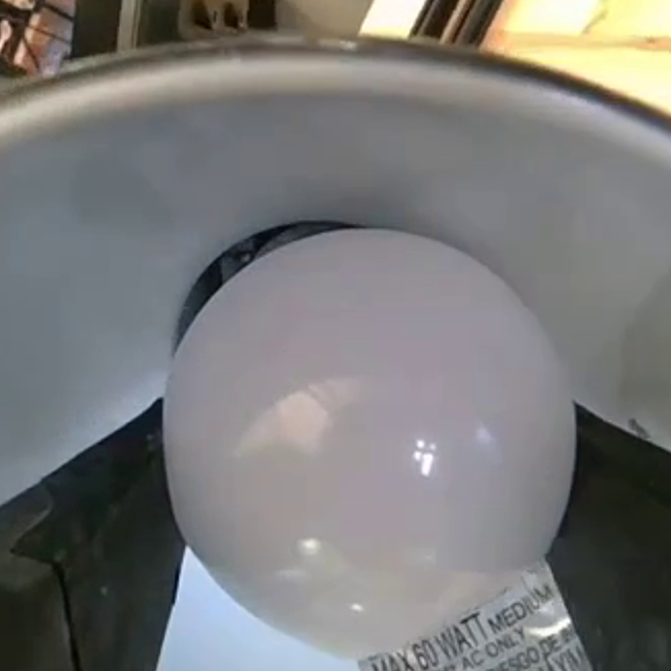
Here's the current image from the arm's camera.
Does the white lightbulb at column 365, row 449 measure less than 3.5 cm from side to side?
Nope

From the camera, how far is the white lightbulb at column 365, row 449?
Close to 2.9 in.

